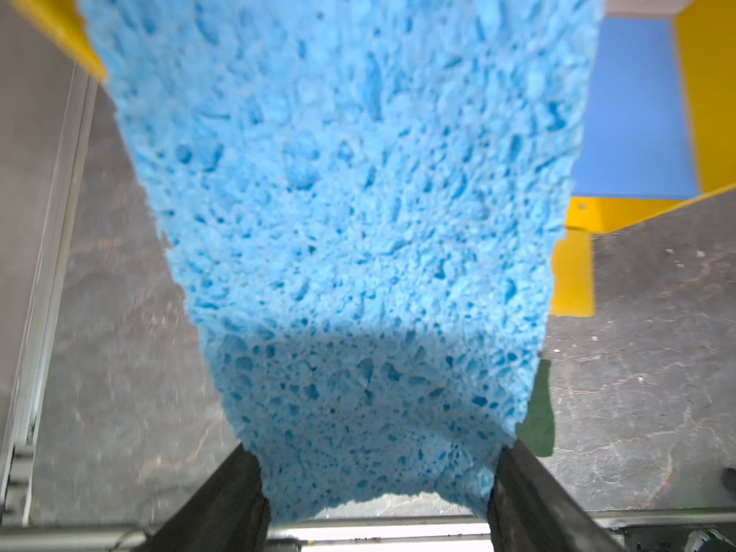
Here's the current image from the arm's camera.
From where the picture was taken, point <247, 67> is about 5 centimetres away.
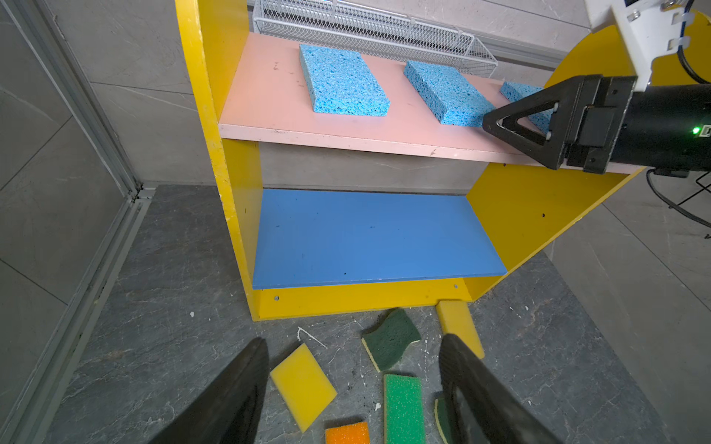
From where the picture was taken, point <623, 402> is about 53 centimetres away.
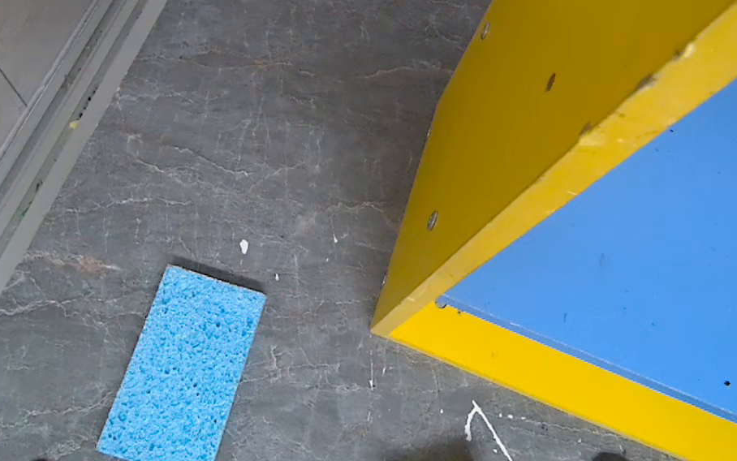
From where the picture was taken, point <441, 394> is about 41 centimetres away.
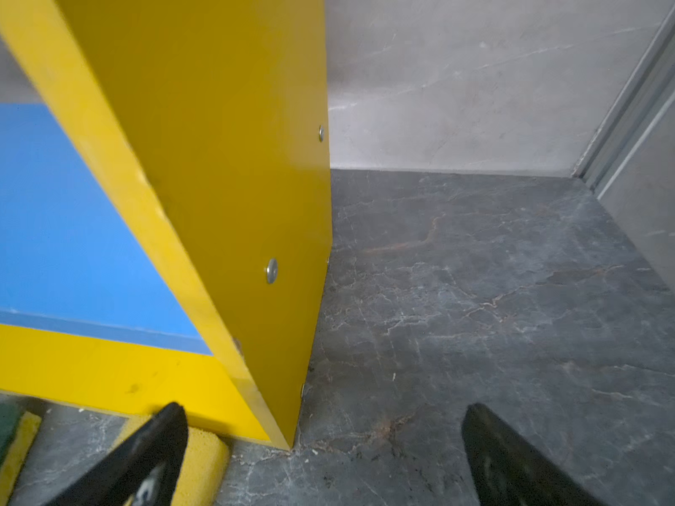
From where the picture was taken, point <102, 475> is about 6 centimetres away.
